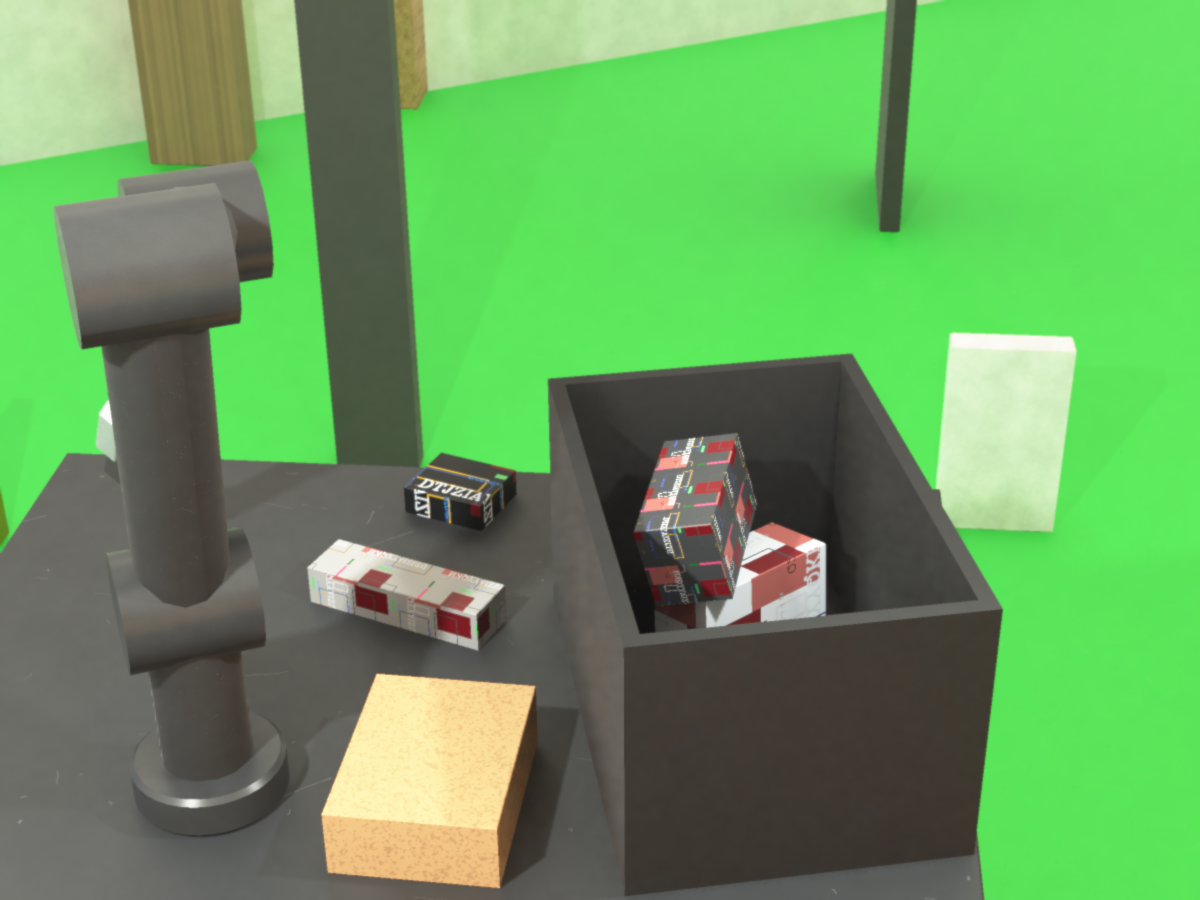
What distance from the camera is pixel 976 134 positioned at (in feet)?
15.24

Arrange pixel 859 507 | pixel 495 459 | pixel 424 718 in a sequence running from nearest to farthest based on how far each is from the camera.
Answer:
pixel 424 718
pixel 859 507
pixel 495 459

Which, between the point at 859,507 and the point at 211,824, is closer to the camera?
the point at 211,824

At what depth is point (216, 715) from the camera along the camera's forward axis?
4.601ft

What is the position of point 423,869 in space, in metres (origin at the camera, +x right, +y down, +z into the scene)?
(-0.127, 0.302, 1.375)

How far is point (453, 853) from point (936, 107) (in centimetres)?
375.5

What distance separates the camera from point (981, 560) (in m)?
3.04

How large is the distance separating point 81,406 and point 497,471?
1.89m

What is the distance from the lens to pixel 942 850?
1393 mm

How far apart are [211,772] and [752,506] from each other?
1.569 ft

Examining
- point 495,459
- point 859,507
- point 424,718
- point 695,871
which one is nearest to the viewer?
point 695,871

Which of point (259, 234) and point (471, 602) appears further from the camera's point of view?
point (471, 602)

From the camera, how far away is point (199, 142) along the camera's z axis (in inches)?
176.59

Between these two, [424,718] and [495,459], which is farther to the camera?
[495,459]

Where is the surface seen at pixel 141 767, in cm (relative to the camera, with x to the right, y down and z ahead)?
(-34.6, 24.0, 144.1)

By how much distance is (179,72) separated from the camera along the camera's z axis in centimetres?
440.2

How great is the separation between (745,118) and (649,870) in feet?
11.79

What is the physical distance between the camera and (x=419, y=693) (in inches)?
58.31

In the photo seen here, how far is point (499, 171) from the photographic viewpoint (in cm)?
447.0

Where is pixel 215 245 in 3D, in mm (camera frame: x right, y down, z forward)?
(-232, -123, 1149)

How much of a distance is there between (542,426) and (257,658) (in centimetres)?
183.1

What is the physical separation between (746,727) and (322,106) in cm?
189.2

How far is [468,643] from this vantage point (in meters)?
1.62
